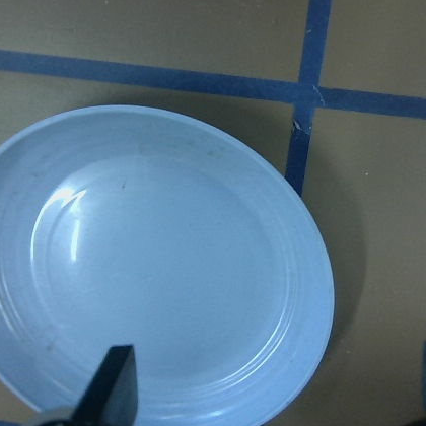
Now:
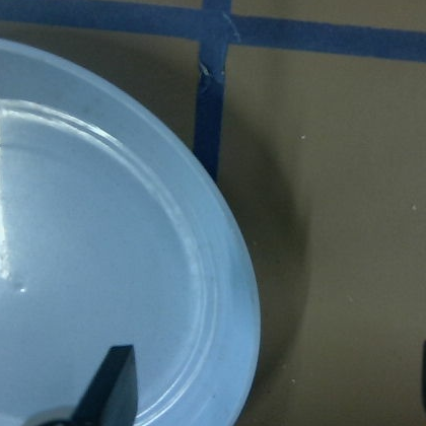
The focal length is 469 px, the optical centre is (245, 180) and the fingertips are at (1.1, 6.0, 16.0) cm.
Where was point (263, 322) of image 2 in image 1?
[335, 308]
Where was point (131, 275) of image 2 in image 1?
[232, 270]
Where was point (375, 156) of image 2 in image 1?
[419, 188]
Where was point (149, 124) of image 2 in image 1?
[257, 162]
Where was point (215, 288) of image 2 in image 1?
[296, 282]
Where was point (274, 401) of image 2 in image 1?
[333, 366]
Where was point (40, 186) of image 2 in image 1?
[170, 205]
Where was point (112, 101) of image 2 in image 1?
[230, 147]
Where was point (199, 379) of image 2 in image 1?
[279, 349]
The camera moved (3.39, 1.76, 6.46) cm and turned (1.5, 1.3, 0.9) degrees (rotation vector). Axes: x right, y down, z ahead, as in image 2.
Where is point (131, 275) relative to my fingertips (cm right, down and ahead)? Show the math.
Same point in image 1: (232, 270)
Lens distortion: small
Without the rotation = (232, 270) rotated by (-1.5, -1.3, -0.9) degrees = (223, 283)
Parallax in x = 223 − 131 = 92 px
Pixels from centre = 223 − 245 = -22 px
Depth = (focal length × move right − pixels from centre × move ahead) / parallax = (469 × 3.39 − (-22) × 6.46) / 92 = (1589.91 − (-142.12)) / 92 = 1732.03 / 92 = 18.8 cm
Right of the camera = (x − centre x) × depth / focal length = (131 − 245) × 18.8 / 469 = -4.6 cm
Down from the camera = (y − centre y) × depth / focal length = (275 − 180) × 18.8 / 469 = 3.8 cm
From the fingertips = (right, down, depth) − fingertips = (-4.6, 3.8, 18.8) − (1.1, 6.0, 16.0) = (-5.7, -2.2, 2.8) cm
Would the fingertips close on that exact spot? no
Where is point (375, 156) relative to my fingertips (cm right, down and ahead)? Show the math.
Same point in image 1: (419, 188)
Lens distortion: small
Without the rotation = (419, 188) rotated by (-1.5, -1.3, -0.9) degrees = (407, 198)
Parallax in y = 198 − 156 = 42 px
Pixels from centre = 198 − 180 = 18 px
Depth = (focal length × move down − pixels from centre × move ahead) / parallax = (469 × 1.76 − 18 × 6.46) / 42 = (825.44 − 116.28) / 42 = 709.16 / 42 = 16.9 cm
Right of the camera = (x − centre x) × depth / focal length = (375 − 245) × 16.9 / 469 = 4.7 cm
Down from the camera = (y − centre y) × depth / focal length = (156 − 180) × 16.9 / 469 = -0.9 cm
From the fingertips = (right, down, depth) − fingertips = (4.7, -0.9, 16.9) − (1.1, 6.0, 16.0) = (3.6, -6.9, 0.9) cm
Would the fingertips close on that exact spot? no
